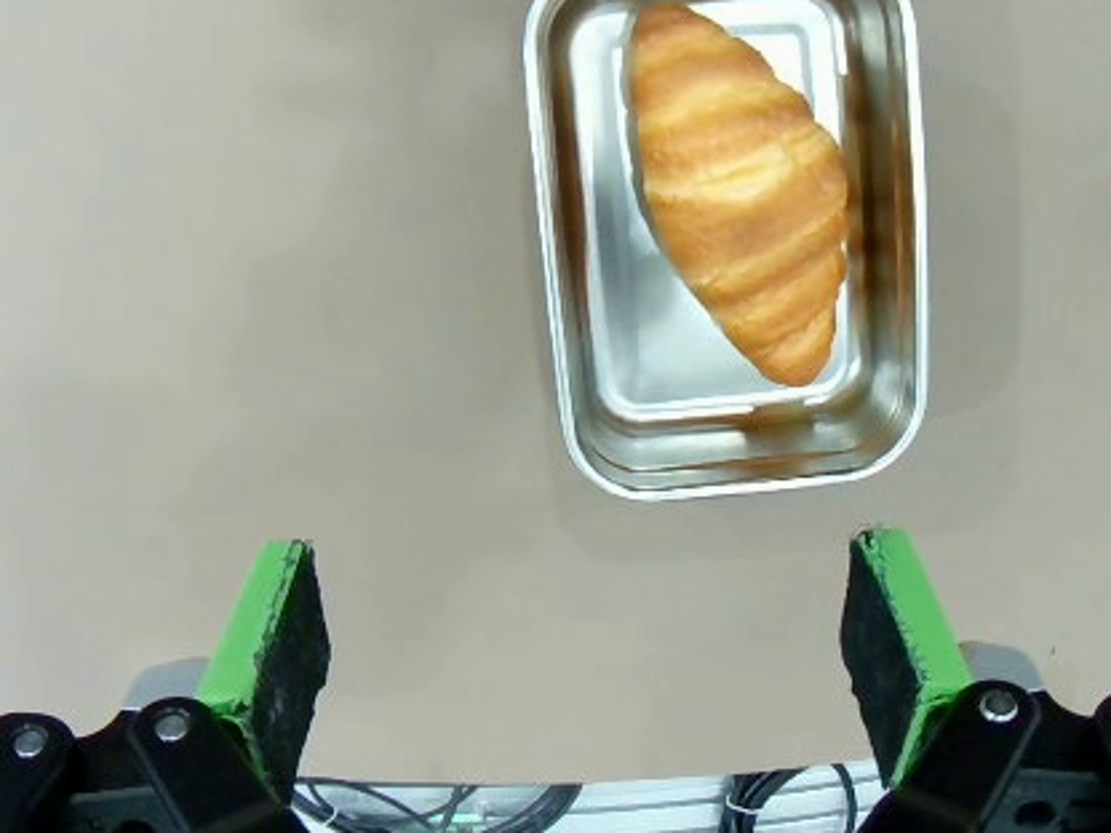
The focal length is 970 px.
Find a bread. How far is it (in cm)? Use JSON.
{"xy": [746, 188], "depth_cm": 31.4}
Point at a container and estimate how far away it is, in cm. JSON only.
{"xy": [669, 415], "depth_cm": 38.5}
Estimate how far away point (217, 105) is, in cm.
36.5
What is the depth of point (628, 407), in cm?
38.4
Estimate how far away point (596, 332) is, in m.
0.375
